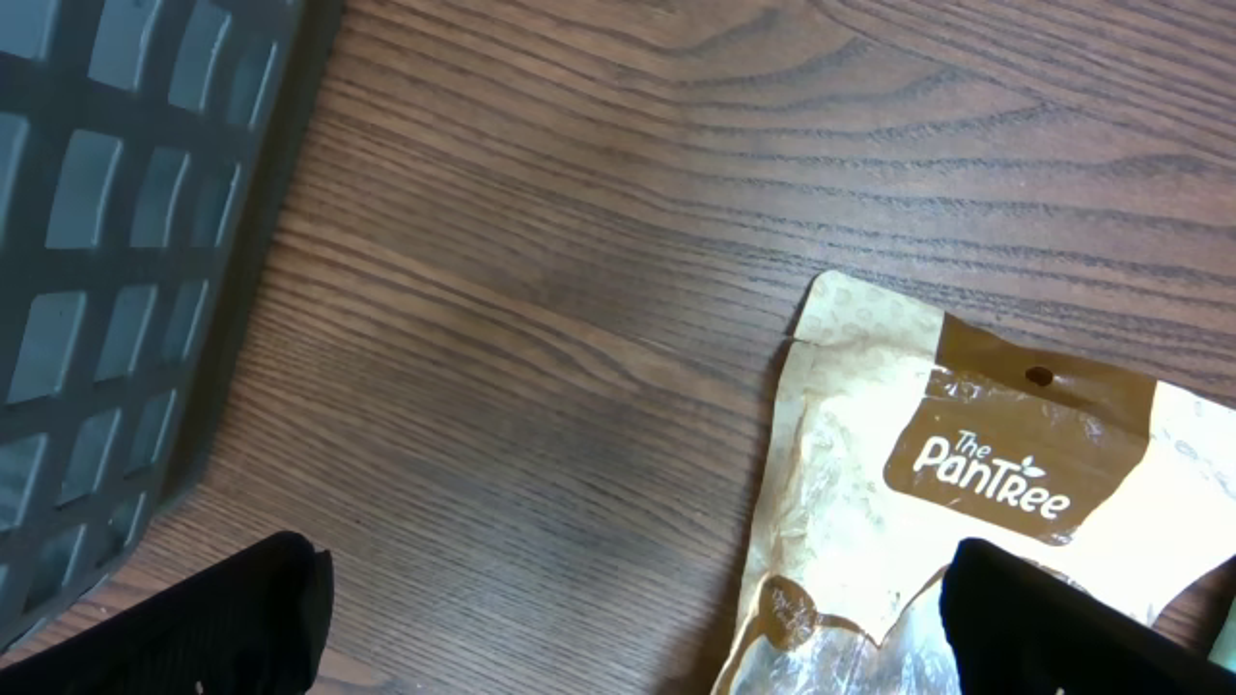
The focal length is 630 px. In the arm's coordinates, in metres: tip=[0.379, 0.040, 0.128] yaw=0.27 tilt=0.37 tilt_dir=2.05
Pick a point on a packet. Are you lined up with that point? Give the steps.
Packet: pixel (955, 435)
Spot straight below the gripper: (649, 404)
Offset right in the picture ~ 0.102 m
Offset up in the picture ~ -0.004 m
Picture right, in the arm's axes = (cos(yaw), sin(yaw)) = (cos(0.27), sin(0.27)) = (0.964, 0.267)
Picture up, in the arm's axes = (-sin(yaw), cos(yaw)) = (-0.267, 0.964)
Move = offset right * picture right + offset up * picture up = 0.102 * (0.964, 0.267) + (-0.004) * (-0.267, 0.964) = (0.099, 0.023) m
Target = tip + move = (0.379, 0.040) + (0.099, 0.023) = (0.478, 0.063) m
Distance to move = sqrt(0.099**2 + 0.023**2) = 0.102 m
Lined up (within 0.02 m)? 0.102 >= 0.02, so no
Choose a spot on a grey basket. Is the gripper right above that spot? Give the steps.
Grey basket: pixel (157, 99)
Spot straight below the gripper: (649, 404)
Offset right in the picture ~ -0.115 m
Offset up in the picture ~ 0.086 m
Picture right, in the arm's axes = (cos(yaw), sin(yaw)) = (cos(0.27), sin(0.27)) = (0.964, 0.267)
Picture up, in the arm's axes = (-sin(yaw), cos(yaw)) = (-0.267, 0.964)
Move = offset right * picture right + offset up * picture up = -0.115 * (0.964, 0.267) + 0.086 * (-0.267, 0.964) = (-0.134, 0.052) m
Target = tip + move = (0.379, 0.040) + (-0.134, 0.052) = (0.245, 0.092) m
Distance to move = sqrt((-0.134)**2 + 0.052**2) = 0.144 m
Lined up (within 0.02 m)? 0.144 >= 0.02, so no
